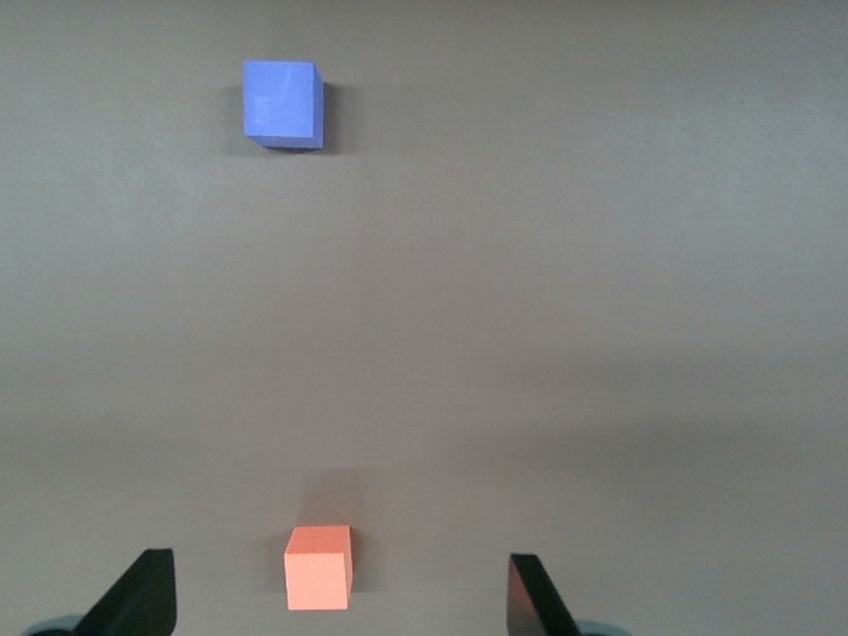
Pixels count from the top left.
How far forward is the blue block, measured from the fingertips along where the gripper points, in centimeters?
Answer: 34.6cm more.
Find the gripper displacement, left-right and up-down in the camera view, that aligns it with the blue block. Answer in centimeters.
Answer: 7.1cm to the left and 24.4cm up, roughly.
